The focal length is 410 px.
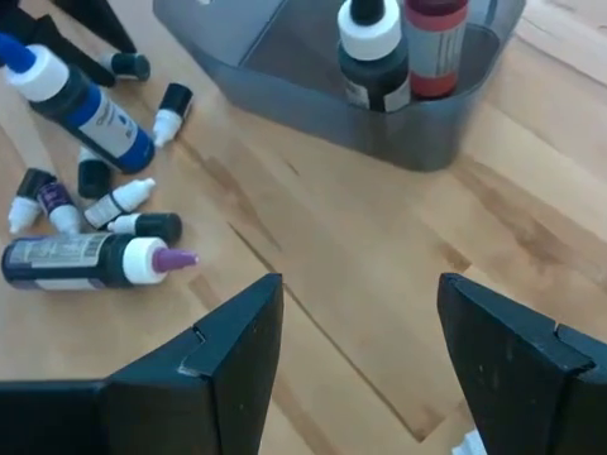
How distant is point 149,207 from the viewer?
0.29 meters

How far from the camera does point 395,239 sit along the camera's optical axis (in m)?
0.24

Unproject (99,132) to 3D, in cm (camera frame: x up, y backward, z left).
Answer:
(5.8, -25.8, 12.4)

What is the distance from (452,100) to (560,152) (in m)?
0.10

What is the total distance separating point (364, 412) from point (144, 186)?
0.651 ft

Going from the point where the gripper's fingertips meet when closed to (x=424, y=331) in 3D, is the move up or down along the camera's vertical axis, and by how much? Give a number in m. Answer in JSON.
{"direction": "down", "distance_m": 0.037}

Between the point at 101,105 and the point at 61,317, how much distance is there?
5.39 inches

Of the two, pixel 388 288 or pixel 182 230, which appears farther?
pixel 182 230

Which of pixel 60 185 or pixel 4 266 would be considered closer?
pixel 4 266

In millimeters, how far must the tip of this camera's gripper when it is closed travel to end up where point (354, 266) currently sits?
131

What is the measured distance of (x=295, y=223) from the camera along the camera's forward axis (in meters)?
0.26

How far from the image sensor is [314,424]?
8.35 inches

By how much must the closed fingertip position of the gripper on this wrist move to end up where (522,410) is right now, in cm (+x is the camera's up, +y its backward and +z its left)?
(-1.4, 3.8, -2.1)

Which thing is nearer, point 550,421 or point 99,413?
point 99,413

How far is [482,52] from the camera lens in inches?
10.64

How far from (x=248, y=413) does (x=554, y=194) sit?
0.22m

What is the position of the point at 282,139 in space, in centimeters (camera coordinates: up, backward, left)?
(6.0, -28.4, 1.4)

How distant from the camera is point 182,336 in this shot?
7.2 centimetres

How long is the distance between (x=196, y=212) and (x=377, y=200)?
0.12 metres

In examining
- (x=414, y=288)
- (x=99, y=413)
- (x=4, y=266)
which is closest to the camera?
(x=99, y=413)

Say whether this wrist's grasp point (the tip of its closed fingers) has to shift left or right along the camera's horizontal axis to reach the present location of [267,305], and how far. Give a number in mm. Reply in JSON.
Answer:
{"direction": "left", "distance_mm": 25}

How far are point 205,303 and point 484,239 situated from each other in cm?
16.8

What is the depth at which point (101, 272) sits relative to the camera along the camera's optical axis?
0.794 ft

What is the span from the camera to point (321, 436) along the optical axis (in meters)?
0.21

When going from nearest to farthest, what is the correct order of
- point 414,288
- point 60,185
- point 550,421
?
1. point 550,421
2. point 414,288
3. point 60,185

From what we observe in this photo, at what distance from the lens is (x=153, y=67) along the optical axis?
341mm

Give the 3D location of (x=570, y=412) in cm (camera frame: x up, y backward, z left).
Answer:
(-2.8, -5.8, -4.0)
